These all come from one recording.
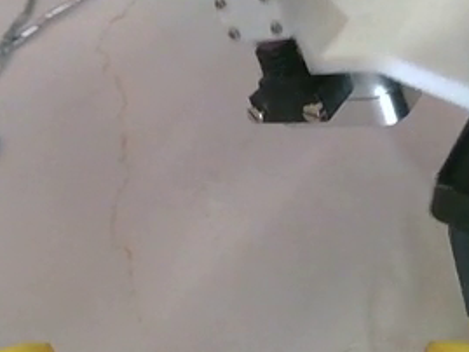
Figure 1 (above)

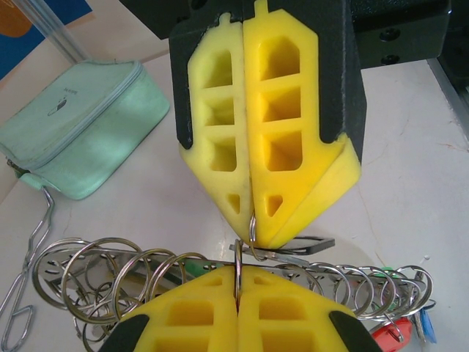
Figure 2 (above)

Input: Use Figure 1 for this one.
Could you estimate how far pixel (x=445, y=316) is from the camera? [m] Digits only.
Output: 0.257
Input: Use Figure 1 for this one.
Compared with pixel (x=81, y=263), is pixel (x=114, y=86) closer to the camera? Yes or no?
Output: No.
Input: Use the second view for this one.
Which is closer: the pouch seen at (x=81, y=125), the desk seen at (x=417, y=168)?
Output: desk
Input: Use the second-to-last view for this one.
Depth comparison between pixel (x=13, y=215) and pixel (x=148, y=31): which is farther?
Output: pixel (x=148, y=31)
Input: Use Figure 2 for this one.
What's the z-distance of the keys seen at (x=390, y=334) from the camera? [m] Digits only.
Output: 0.165
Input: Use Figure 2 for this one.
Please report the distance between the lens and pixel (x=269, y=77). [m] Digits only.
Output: 0.077
